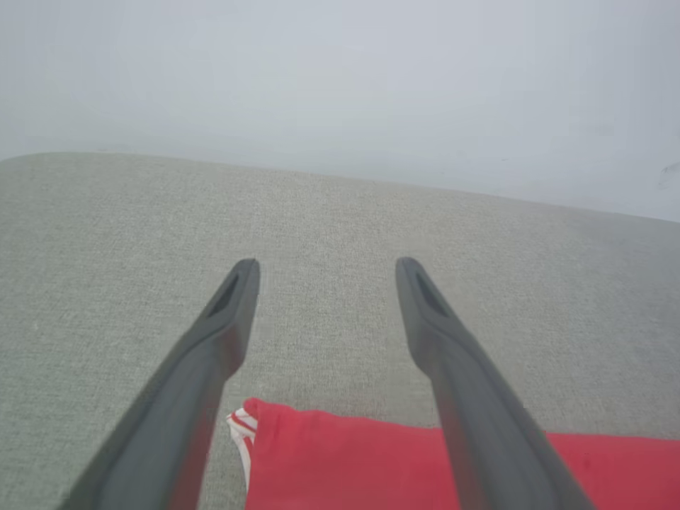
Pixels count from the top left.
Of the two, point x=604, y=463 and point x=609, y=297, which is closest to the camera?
point x=604, y=463
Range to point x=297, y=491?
18.1 centimetres
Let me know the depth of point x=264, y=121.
58.0 centimetres
